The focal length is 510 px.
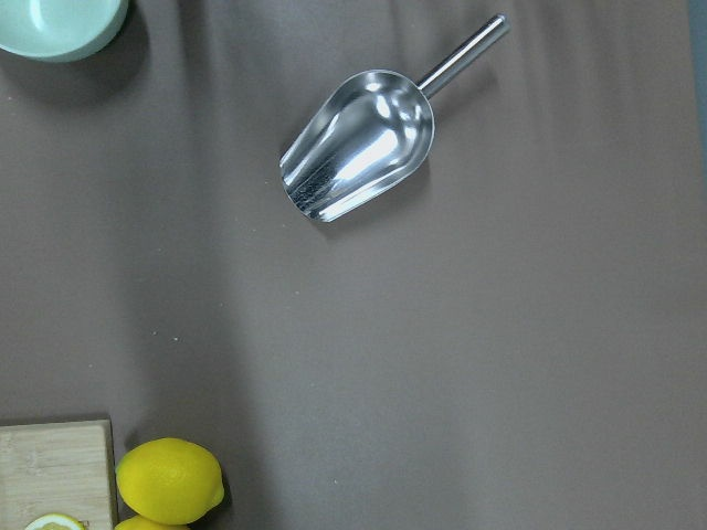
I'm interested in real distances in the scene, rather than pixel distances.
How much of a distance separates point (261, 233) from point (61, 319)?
19.4 centimetres

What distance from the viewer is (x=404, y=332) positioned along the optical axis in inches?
18.73

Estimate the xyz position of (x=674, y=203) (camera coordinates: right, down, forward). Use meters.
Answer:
(0.308, -0.058, 0.492)

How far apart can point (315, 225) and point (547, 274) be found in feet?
0.73

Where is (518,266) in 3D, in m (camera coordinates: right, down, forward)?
(0.155, 0.003, 0.483)

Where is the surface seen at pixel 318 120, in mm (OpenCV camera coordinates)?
(-32, -125, 447)

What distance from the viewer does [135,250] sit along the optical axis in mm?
461

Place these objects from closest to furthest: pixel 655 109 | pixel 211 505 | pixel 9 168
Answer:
pixel 211 505 < pixel 9 168 < pixel 655 109

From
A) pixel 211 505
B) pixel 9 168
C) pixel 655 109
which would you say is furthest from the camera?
pixel 655 109

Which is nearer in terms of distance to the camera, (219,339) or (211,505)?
(211,505)

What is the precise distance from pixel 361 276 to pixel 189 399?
0.631 feet

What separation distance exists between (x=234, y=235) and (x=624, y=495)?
0.45 meters

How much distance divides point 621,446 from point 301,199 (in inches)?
15.14

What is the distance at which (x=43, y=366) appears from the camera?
0.46 metres

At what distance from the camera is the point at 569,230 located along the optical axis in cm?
48.5

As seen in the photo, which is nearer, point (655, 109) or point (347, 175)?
point (347, 175)

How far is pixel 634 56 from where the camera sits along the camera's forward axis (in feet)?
1.60

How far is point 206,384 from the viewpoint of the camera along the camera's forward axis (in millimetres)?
465

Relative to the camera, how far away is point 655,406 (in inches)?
19.32

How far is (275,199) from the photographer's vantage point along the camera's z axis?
46.9 centimetres

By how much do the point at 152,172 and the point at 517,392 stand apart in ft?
1.29

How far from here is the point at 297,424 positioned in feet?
1.54
